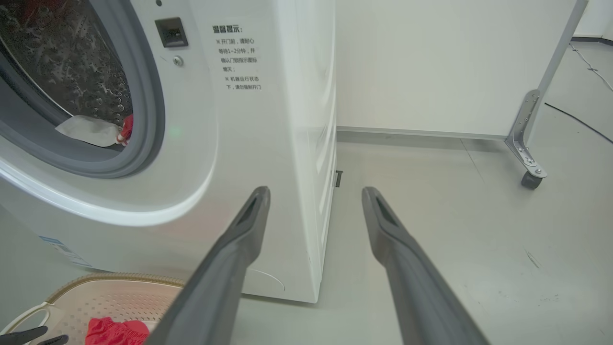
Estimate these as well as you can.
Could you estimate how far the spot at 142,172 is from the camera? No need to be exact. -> The spot at 142,172 sits about 0.30 metres away.
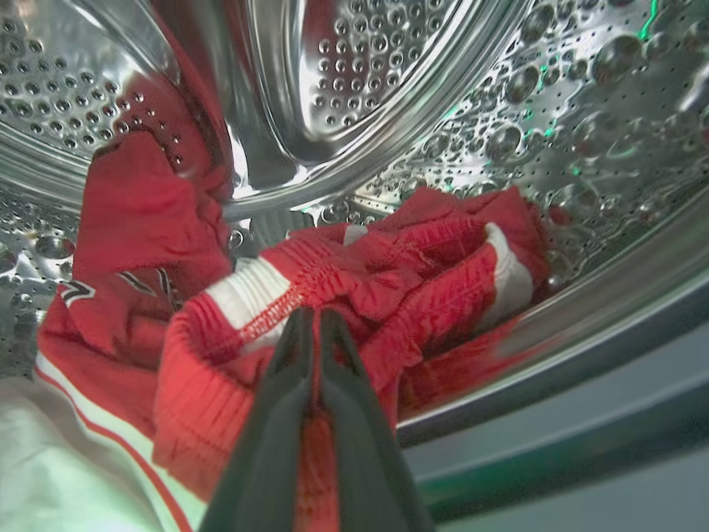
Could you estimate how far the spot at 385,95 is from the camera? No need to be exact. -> The spot at 385,95 sits about 0.30 metres away.
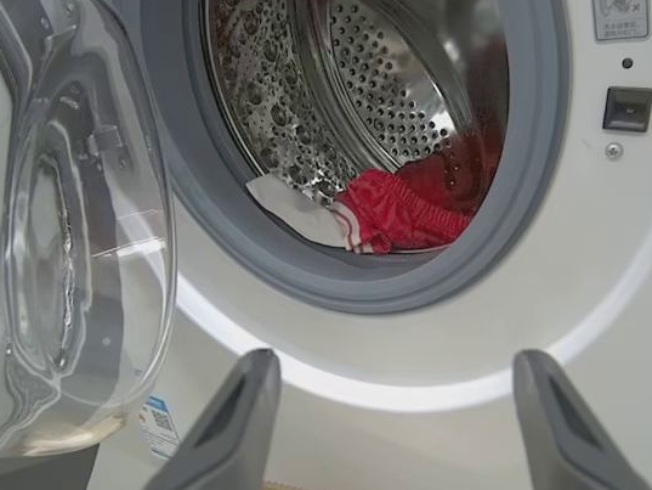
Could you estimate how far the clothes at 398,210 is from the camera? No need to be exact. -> The clothes at 398,210 sits about 0.48 metres away.
